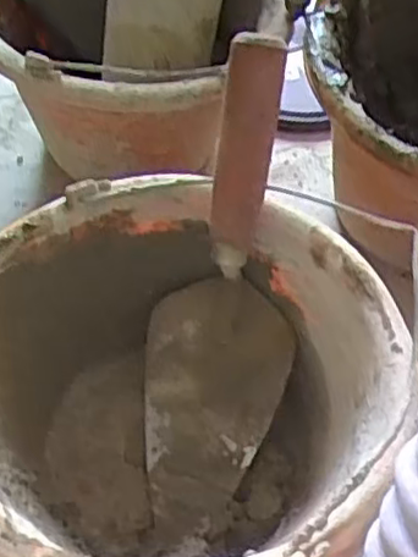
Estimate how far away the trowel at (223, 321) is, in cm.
46.8
